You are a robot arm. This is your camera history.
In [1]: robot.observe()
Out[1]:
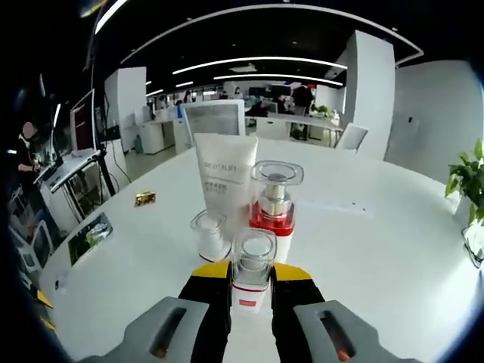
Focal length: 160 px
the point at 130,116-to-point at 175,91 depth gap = 134 centimetres
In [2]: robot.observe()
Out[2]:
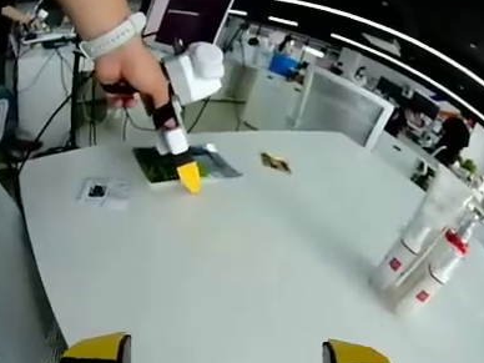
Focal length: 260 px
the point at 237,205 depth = 37 centimetres
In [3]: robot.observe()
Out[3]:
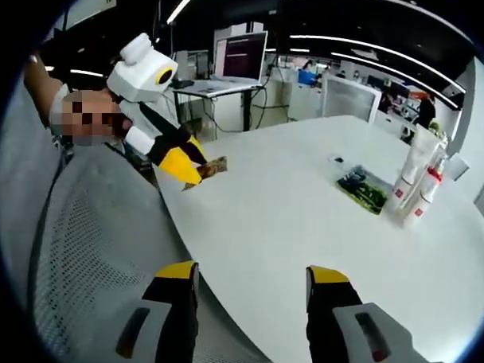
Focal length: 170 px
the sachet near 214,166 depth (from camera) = 21 centimetres
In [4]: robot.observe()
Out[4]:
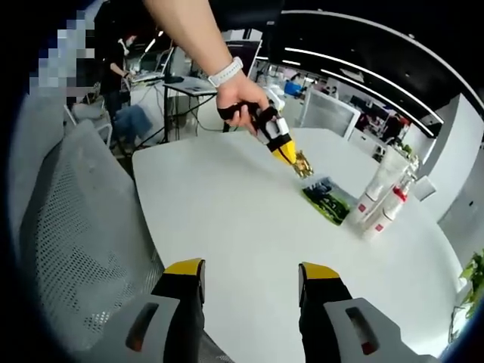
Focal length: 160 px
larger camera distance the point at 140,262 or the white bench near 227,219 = The white bench near 227,219
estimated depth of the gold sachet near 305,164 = 33 centimetres
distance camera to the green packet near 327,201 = 33 centimetres
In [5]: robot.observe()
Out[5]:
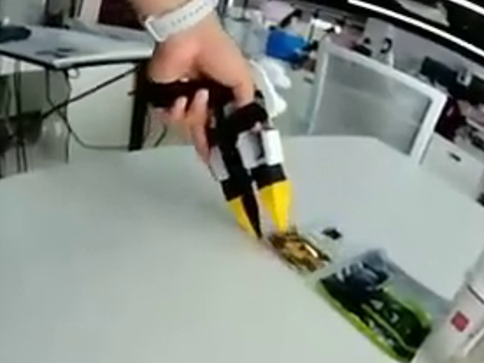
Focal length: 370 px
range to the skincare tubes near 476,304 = 26 centimetres
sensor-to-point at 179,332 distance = 24 centimetres
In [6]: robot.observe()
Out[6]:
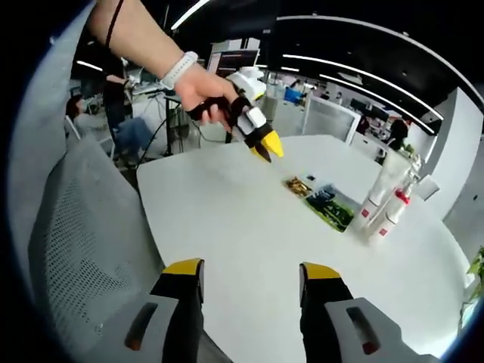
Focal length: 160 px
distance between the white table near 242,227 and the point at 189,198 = 12 centimetres
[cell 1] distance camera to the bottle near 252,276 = 9 centimetres
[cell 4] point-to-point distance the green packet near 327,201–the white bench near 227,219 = 22 centimetres
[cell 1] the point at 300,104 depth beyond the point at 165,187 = 301 centimetres
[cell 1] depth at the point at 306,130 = 382 centimetres
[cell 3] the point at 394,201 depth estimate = 22 centimetres
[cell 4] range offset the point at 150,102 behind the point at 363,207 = 88 centimetres
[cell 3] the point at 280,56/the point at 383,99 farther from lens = The point at 280,56
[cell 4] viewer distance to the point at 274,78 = 260 centimetres
